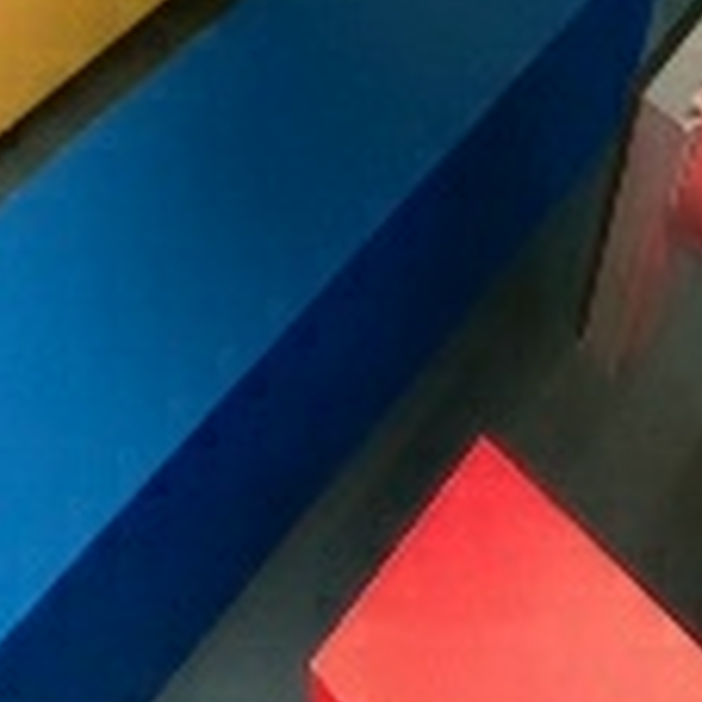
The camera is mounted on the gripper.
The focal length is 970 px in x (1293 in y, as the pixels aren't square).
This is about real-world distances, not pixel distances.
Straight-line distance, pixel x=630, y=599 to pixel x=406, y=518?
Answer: 0.044 m
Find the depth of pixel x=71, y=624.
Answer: 0.107 m
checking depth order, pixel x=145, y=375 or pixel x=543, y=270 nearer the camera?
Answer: Pixel x=145, y=375
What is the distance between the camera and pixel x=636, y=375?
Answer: 0.157 m
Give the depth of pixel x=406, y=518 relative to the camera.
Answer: 0.146 m
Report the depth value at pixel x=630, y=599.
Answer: 0.107 m
